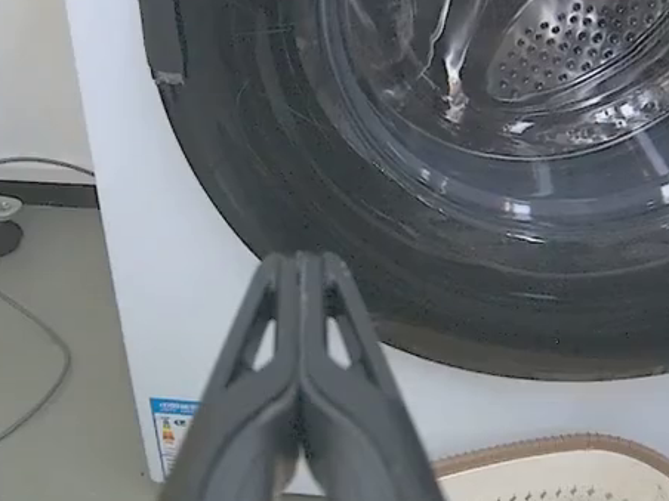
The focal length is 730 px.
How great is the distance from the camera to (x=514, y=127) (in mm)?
497

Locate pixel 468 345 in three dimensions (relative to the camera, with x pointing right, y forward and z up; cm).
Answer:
(9.1, 49.9, -6.5)

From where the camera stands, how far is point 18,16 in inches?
39.83

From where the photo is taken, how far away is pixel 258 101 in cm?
42.8

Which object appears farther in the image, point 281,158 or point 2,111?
point 2,111

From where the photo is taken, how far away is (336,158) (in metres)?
0.464

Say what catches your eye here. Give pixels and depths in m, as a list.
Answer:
- door (647, 42): 0.459 m

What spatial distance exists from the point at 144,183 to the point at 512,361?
0.280 m

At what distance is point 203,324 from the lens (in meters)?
0.560

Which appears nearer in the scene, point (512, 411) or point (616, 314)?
point (616, 314)

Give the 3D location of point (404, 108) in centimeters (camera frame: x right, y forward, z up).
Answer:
(4.6, 48.4, 9.5)

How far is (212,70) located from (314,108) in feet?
0.230

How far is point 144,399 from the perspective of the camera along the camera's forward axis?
0.615 meters

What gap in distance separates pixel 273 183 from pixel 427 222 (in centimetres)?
10.7

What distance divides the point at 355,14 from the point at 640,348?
28.7 cm

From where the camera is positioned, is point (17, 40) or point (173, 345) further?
point (17, 40)

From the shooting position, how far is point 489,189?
505 millimetres

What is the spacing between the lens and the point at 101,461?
746mm
